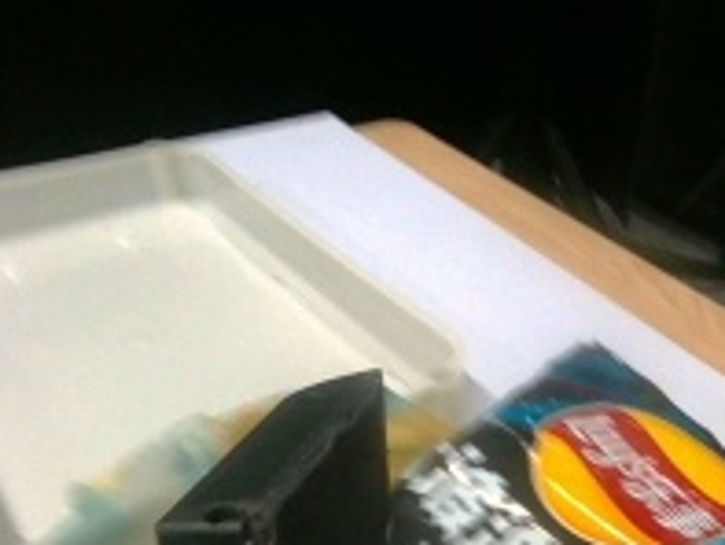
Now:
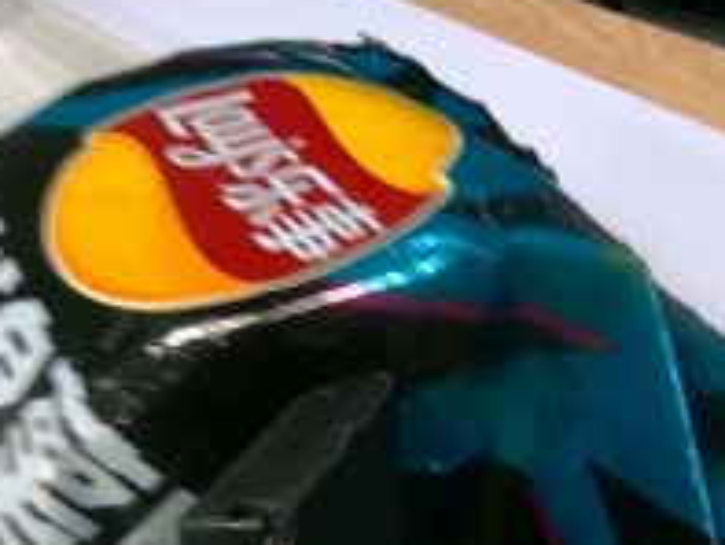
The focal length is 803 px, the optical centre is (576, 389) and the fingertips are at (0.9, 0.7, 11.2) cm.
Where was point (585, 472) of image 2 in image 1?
out of view
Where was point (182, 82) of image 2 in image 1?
[567, 401]
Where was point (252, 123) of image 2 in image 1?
[618, 439]
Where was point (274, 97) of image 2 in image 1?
[625, 424]
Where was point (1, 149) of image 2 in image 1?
[489, 432]
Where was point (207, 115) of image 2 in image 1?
[592, 428]
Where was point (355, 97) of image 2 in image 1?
[673, 436]
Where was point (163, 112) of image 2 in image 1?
[568, 422]
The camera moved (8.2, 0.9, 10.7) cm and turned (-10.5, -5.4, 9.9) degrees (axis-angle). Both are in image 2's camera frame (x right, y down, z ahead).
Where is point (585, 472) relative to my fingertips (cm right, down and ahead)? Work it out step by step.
Same point in image 1: out of view, so can't triangulate
Depth: about 10.5 cm
Right of the camera = (x - centre x) * depth / focal length = (585 - 576) * 10.5 / 803 = 0.1 cm
Down from the camera = (y - centre y) * depth / focal length = (472 - 389) * 10.5 / 803 = 1.1 cm
Offset = (right, down, depth) - fingertips = (0.1, 1.1, 10.5) - (0.9, 0.7, 11.2) = (-0.8, 0.4, -0.7) cm
Is that point where the fingertips would close? yes
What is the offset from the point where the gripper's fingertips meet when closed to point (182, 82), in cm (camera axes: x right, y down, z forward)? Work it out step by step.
Same point in image 1: (567, 401)
Lens distortion: small
Corrected for the turn = (567, 401) rotated by (10.5, 5.4, -9.9) degrees = (632, 248)
Disparity in x = 632 - 182 = 450 px
Pixels from centre = 632 - 576 = 56 px
Depth = (focal length * move right - pixels from centre * move ahead) / disparity = (803 * 8.2 - 56 * 10.7) / 450 = (6584.6 - 599.2) / 450 = 5985.4 / 450 = 13.3 cm
Right of the camera = (x - centre x) * depth / focal length = (182 - 576) * 13.3 / 803 = -6.5 cm
Down from the camera = (y - centre y) * depth / focal length = (82 - 389) * 13.3 / 803 = -5.1 cm
Offset = (right, down, depth) - fingertips = (-6.5, -5.1, 13.3) - (0.9, 0.7, 11.2) = (-7.4, -5.8, 2.1) cm
Is that point where the fingertips would close? no
